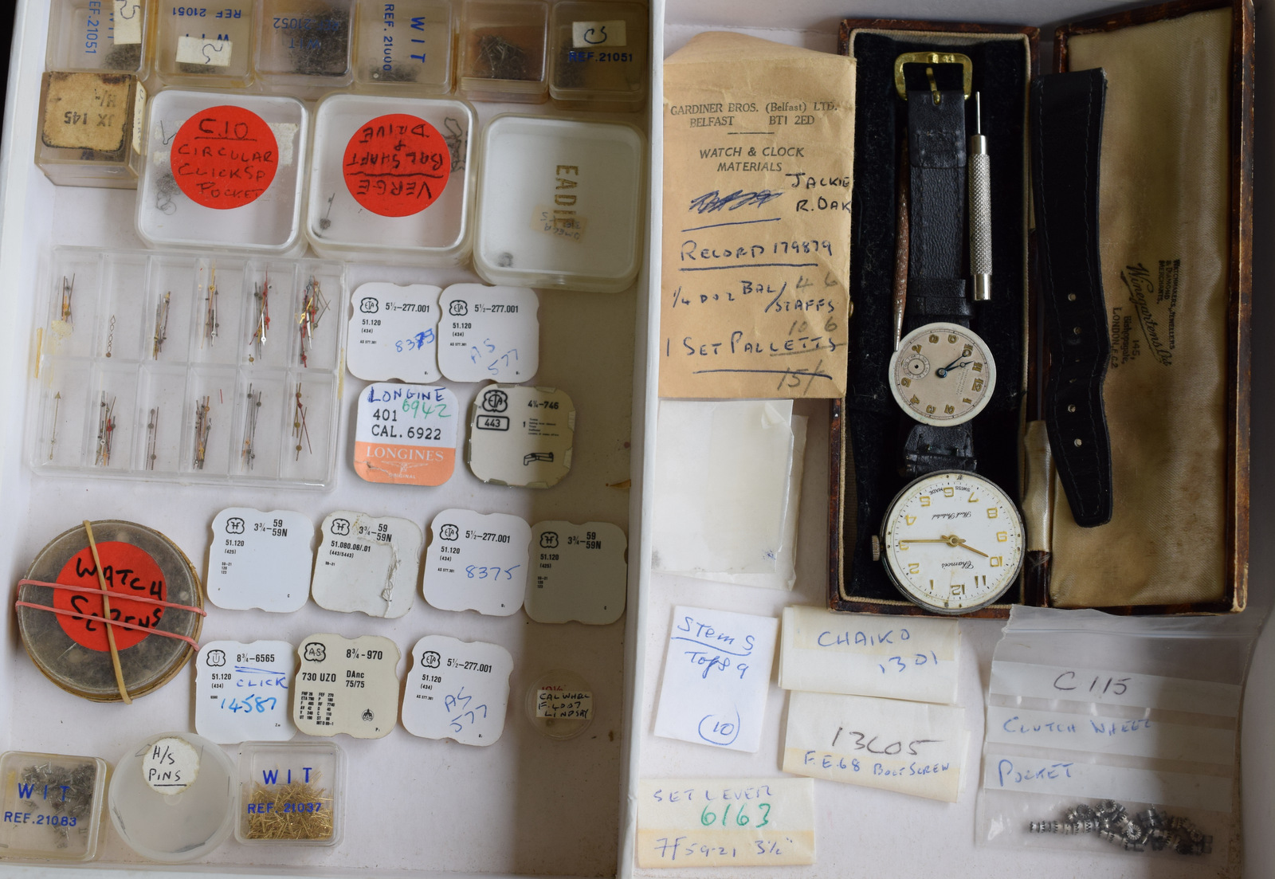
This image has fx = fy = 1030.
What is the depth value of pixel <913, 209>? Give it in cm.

about 31.7 cm

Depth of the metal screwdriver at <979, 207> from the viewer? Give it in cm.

about 31.4 cm

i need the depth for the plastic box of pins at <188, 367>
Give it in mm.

about 307 mm

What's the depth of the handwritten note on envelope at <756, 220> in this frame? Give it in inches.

about 12.4 in

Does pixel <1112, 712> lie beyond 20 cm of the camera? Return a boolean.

true

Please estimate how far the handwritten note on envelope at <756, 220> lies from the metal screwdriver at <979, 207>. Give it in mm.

about 68 mm

